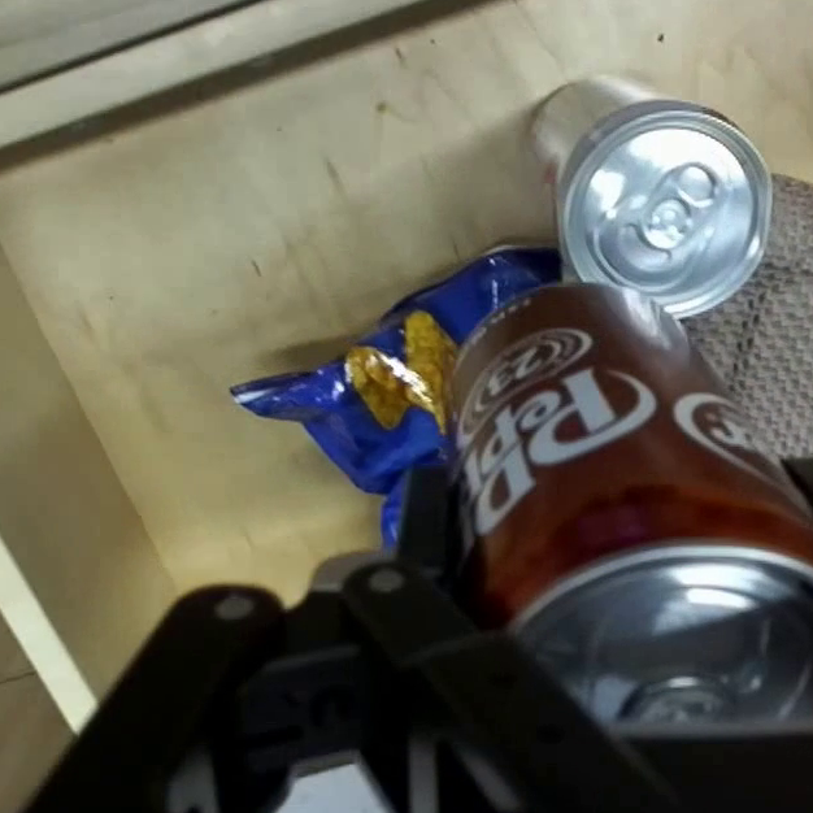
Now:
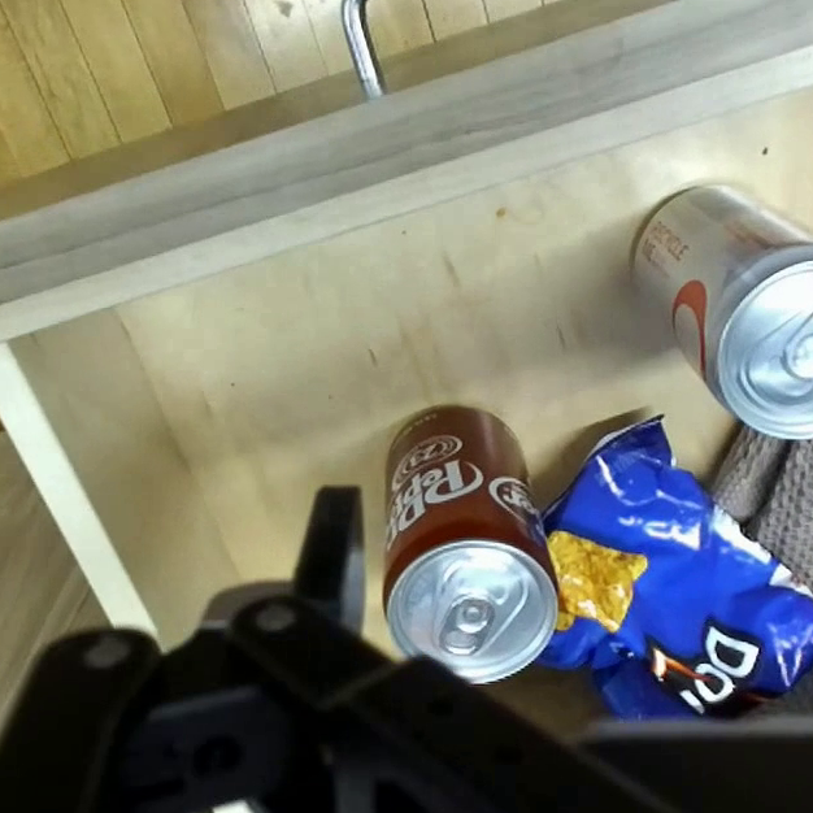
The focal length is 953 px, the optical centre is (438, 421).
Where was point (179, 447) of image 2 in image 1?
[59, 365]
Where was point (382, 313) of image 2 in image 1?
[263, 220]
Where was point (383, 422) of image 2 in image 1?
[271, 339]
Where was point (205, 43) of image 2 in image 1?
hidden
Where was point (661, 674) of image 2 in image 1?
hidden
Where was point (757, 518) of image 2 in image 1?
hidden
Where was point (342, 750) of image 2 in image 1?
on the gripper
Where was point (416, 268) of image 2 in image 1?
[296, 170]
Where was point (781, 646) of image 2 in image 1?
hidden
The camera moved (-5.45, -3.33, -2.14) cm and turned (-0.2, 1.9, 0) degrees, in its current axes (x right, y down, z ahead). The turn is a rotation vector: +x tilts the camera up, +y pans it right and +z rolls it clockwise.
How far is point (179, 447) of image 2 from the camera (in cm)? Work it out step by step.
Same point in image 1: (59, 365)
Lens distortion: small
With the camera's turn undone = (59, 365) rotated by (0.2, -1.9, 0) degrees = (22, 361)
Shift in x = 22 - 179 = -157 px
Pixels from centre = 22 - 438 = -416 px
Depth = (focal length * move right - pixels from centre * move ahead) / shift = (953 * (-5.45) - (-416) * (-2.14)) / (-157) = (-5193.85 - 890.24) / (-157) = -6084.09 / (-157) = 38.8 cm
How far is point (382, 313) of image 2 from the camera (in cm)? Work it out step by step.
Same point in image 1: (263, 220)
Lens distortion: small
With the camera's turn undone = (263, 220) rotated by (0.2, -1.9, 0) degrees = (230, 215)
Shift in x = 230 - 382 = -152 px
Pixels from centre = 230 - 438 = -208 px
Depth = (focal length * move right - pixels from centre * move ahead) / shift = (953 * (-5.45) - (-208) * (-2.14)) / (-152) = (-5193.85 - 445.12) / (-152) = -5638.97 / (-152) = 37.1 cm
